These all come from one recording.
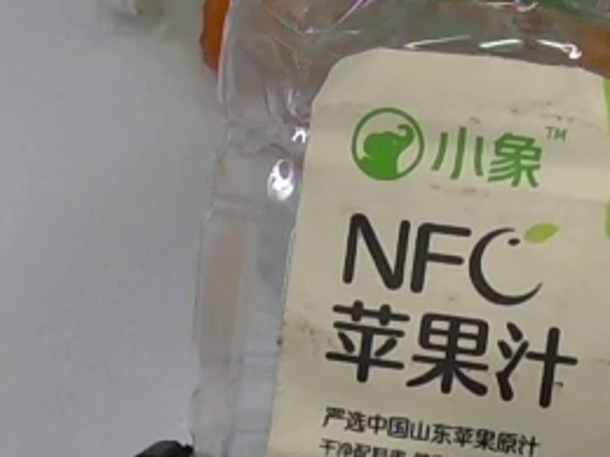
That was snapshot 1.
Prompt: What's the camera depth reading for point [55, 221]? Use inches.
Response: Point [55, 221] sits about 14.4 inches away.

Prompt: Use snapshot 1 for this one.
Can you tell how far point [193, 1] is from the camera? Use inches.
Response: Point [193, 1] sits about 15.0 inches away.

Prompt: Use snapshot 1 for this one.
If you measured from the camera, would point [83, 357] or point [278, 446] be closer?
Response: Point [278, 446] is the nearer one.

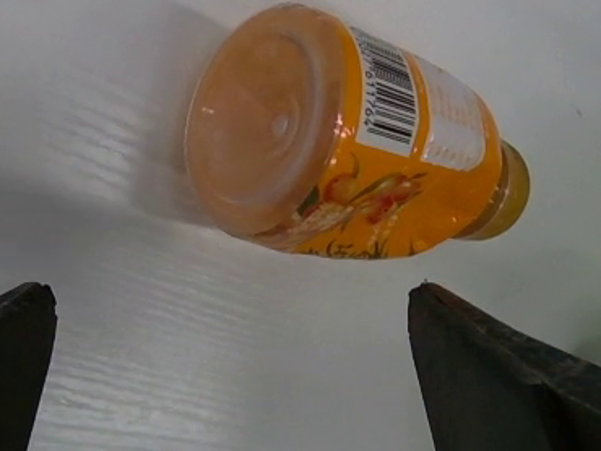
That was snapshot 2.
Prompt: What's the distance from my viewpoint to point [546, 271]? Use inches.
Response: Somewhere near 11.8 inches.

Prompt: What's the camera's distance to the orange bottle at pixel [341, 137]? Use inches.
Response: The orange bottle at pixel [341, 137] sits about 5.7 inches away.

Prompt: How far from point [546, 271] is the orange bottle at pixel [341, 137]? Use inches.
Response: 7.5 inches or so.

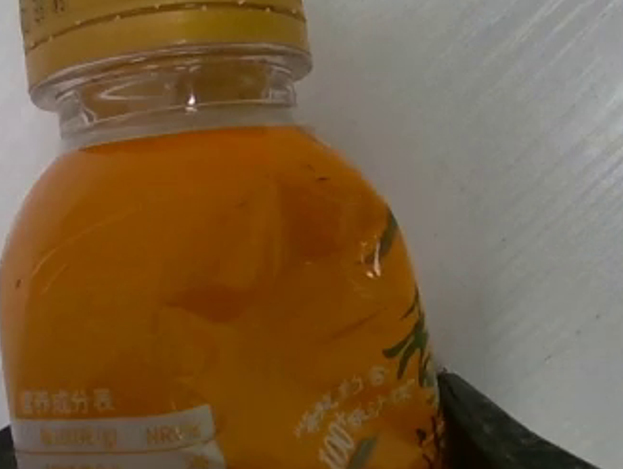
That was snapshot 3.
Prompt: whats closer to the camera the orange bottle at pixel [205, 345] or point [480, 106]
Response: The orange bottle at pixel [205, 345] is the nearer one.

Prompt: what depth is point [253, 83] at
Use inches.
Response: It's 3.7 inches away.

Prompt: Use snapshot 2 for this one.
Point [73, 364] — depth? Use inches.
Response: Roughly 7.5 inches.

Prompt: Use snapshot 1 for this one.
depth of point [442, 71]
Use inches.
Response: I'd estimate 4.9 inches.

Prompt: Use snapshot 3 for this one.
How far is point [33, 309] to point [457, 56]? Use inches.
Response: 3.2 inches or so.

